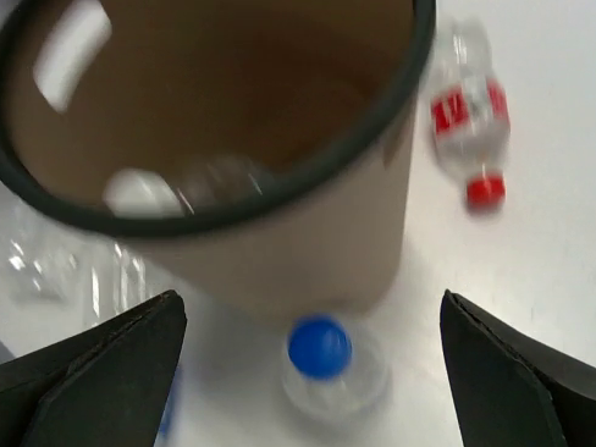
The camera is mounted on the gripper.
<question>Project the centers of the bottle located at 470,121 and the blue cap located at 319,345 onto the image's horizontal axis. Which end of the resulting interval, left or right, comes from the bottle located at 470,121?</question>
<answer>Right</answer>
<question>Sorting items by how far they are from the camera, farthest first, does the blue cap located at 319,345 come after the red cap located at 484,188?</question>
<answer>Yes</answer>
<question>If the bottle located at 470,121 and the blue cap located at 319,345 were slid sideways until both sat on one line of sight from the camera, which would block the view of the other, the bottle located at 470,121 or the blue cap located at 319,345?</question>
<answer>The blue cap</answer>
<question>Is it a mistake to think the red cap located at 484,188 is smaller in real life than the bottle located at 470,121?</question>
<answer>No</answer>
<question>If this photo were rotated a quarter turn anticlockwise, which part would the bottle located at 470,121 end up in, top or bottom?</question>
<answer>Top</answer>
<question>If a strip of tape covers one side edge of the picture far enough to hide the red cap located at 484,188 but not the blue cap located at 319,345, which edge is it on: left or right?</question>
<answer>Right</answer>
